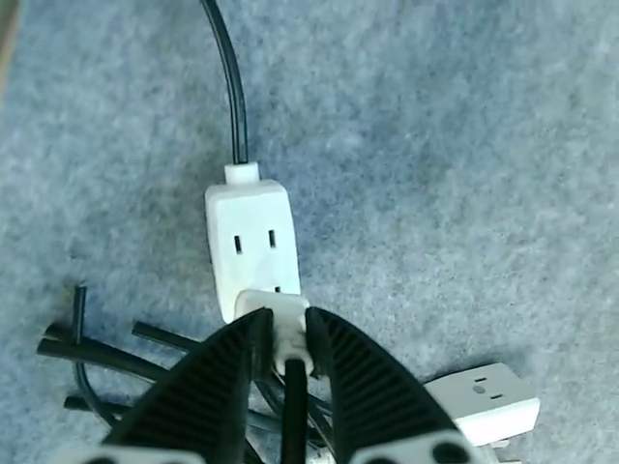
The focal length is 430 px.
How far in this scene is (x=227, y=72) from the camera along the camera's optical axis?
13.6 centimetres

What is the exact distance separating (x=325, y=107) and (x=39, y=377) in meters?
0.143

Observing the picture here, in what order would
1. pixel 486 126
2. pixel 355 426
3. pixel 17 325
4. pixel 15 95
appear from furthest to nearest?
pixel 486 126 > pixel 17 325 > pixel 15 95 > pixel 355 426

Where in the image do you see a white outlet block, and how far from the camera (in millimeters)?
(250, 238), 149 millimeters

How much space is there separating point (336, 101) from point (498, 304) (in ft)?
0.417

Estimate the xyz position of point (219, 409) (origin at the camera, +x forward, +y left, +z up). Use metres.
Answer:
(0.089, 0.021, -0.036)

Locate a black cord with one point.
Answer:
[227, 77]

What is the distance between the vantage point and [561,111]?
0.187m

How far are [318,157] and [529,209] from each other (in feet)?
0.338

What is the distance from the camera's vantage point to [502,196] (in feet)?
0.631

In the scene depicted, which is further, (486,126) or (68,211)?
(486,126)

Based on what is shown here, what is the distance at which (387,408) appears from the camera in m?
0.088

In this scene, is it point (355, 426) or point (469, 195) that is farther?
point (469, 195)

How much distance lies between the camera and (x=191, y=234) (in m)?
0.157

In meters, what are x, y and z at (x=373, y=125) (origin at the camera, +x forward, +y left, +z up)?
(0.166, -0.020, 0.041)

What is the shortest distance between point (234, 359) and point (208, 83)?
0.293 ft

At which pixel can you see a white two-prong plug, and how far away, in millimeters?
(274, 314), 131 millimeters

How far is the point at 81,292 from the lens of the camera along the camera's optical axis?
0.151 meters

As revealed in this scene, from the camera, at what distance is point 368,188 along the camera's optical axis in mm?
174

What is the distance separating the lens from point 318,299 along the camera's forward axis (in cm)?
18.4
